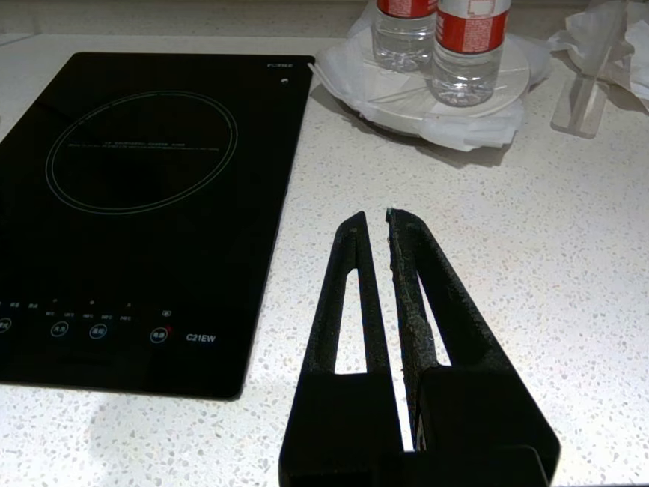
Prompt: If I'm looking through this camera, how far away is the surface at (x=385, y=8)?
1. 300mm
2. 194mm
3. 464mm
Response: 3. 464mm

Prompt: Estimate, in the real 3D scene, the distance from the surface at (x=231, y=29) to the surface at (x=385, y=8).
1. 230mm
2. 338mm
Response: 1. 230mm

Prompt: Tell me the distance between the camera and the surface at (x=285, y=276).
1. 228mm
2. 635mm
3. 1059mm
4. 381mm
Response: 4. 381mm

